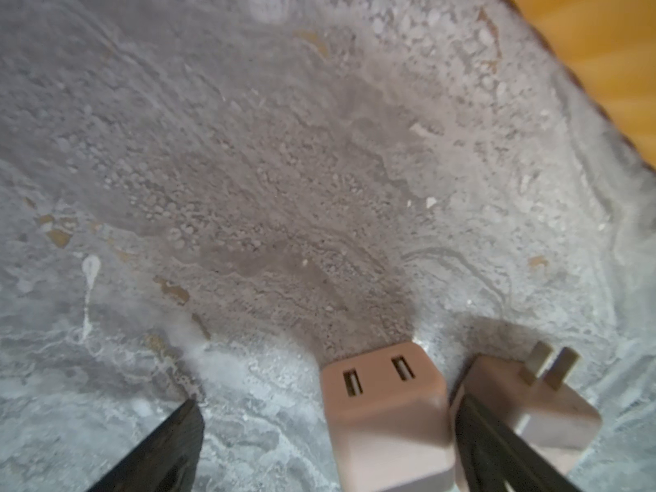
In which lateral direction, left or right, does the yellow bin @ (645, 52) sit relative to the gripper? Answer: Right.
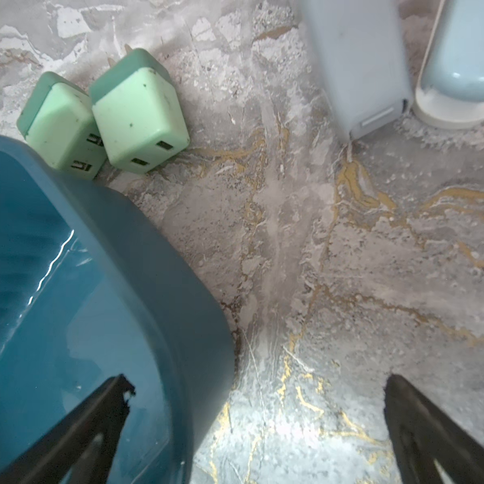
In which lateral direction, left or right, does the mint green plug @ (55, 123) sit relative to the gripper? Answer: Left.
